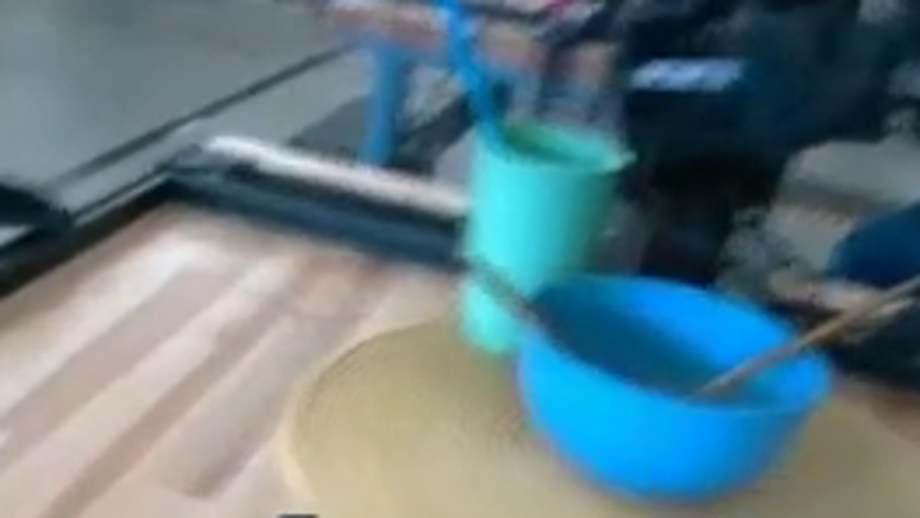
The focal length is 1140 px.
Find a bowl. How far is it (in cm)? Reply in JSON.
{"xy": [673, 446], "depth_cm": 54.9}
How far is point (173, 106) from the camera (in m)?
4.630
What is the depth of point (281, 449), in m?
0.591
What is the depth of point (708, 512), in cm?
60.3
